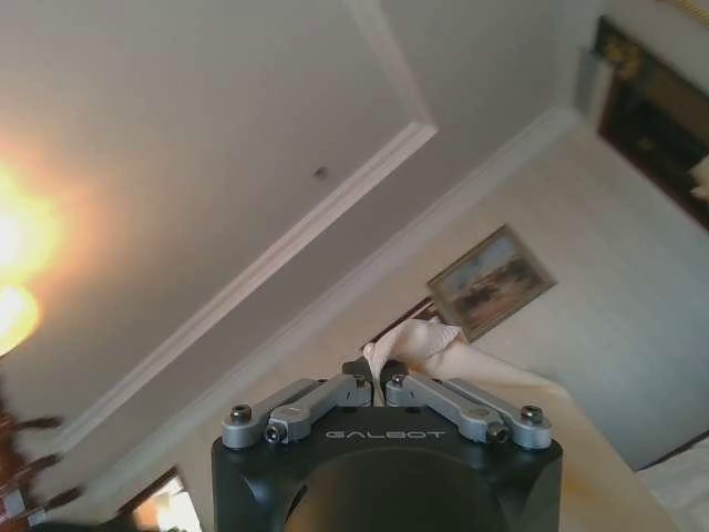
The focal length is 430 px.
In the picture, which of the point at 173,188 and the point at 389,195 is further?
the point at 389,195

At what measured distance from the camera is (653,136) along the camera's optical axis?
3.060 m

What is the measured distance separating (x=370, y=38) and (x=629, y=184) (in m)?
2.345

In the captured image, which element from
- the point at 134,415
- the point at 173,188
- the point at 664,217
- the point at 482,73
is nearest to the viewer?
the point at 173,188

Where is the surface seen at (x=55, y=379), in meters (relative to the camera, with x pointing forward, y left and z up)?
(2.966, 2.026, -0.757)

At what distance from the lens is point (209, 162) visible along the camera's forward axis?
215.9cm

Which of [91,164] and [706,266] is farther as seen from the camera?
[706,266]

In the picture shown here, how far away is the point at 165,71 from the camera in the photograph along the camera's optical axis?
65.68 inches

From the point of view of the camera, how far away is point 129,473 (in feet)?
15.271

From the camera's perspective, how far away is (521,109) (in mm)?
3235

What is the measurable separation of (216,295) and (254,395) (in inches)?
53.97

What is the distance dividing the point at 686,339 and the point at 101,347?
398.5cm

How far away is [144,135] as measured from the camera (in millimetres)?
1839

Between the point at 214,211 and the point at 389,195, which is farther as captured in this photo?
the point at 389,195

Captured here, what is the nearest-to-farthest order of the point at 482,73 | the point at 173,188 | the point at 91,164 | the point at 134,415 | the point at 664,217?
the point at 91,164
the point at 173,188
the point at 482,73
the point at 664,217
the point at 134,415

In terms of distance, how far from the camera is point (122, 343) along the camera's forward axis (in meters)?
3.035

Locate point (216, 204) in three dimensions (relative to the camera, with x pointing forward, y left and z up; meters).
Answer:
(2.434, 0.746, 0.368)

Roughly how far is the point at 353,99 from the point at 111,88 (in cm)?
120.8

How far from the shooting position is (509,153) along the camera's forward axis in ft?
11.745

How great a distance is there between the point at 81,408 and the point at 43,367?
877 mm

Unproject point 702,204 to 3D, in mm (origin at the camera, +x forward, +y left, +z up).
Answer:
(2896, -2384, 443)

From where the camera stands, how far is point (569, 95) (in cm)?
327.4

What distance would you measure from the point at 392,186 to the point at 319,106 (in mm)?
986
